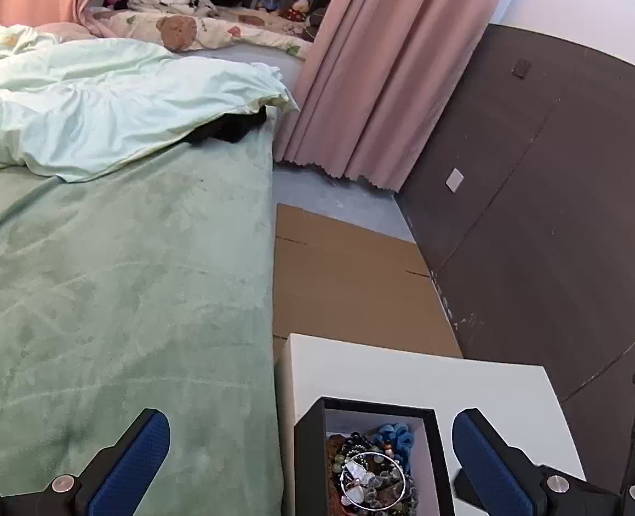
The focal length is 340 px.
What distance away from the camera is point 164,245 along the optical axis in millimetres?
352

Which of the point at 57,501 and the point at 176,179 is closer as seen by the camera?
the point at 57,501

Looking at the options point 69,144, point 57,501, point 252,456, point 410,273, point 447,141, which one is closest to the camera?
point 57,501

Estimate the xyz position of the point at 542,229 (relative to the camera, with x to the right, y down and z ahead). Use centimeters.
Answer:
(68.7, -11.6, 87.2)

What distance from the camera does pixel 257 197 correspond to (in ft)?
1.667

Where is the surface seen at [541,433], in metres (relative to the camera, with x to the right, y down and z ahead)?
(0.309, 0.221, 0.338)

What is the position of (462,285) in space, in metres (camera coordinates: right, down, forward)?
(0.541, 0.089, 1.175)

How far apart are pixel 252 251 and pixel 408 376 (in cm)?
23.2

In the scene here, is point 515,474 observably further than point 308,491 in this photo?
No

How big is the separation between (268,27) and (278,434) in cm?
226.4

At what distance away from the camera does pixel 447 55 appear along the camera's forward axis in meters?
1.269

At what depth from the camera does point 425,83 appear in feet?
4.511

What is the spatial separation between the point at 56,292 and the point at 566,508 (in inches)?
14.42

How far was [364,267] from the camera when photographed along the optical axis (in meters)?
1.243

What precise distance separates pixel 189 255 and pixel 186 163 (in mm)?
230

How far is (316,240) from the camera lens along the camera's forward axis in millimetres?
1262

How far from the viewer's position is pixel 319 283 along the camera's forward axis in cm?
108.3

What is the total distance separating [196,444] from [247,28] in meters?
1.622

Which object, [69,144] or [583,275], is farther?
[583,275]

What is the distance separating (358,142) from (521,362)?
1.198 meters

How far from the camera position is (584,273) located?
27.33 inches

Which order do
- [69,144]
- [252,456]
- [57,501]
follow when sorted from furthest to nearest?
[69,144], [252,456], [57,501]

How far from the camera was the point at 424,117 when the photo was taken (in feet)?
4.881
